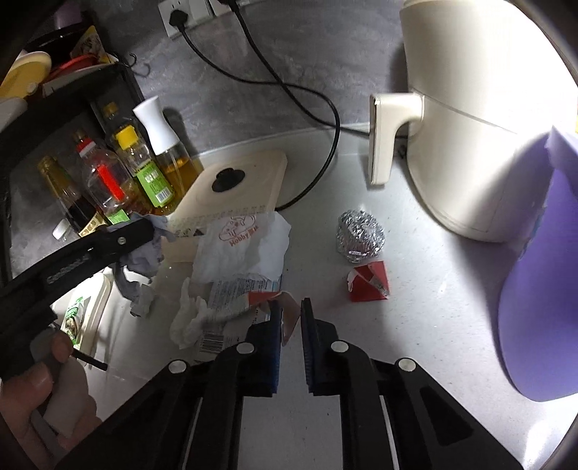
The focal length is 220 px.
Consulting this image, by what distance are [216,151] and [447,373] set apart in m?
0.481

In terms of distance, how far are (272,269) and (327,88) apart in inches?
11.58

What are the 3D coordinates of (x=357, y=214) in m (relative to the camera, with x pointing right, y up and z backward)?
(0.067, 0.033, -0.208)

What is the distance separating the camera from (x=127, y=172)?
0.293 m

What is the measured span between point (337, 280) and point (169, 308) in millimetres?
198

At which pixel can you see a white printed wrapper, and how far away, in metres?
[242, 246], 0.219 metres

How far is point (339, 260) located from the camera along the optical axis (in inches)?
8.81

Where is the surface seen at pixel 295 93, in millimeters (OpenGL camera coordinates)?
(10, 249, -294)

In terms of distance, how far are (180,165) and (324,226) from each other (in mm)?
288

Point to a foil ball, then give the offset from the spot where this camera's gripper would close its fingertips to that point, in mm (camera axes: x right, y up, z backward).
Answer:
[359,235], offset (64, 48, -66)

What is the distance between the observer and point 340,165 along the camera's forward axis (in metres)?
0.338

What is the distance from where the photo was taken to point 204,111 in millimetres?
330

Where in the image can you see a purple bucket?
(535,275)

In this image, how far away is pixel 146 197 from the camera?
0.343 m

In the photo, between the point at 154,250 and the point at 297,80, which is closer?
the point at 154,250

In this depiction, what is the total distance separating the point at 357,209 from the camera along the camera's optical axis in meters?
0.264

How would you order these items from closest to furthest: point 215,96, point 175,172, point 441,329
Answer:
point 441,329, point 215,96, point 175,172

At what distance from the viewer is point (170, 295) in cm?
24.7

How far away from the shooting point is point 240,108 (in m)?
0.323

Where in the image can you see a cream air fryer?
[470, 119]

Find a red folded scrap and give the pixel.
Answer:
(369,282)

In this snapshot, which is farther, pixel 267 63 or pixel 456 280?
pixel 267 63
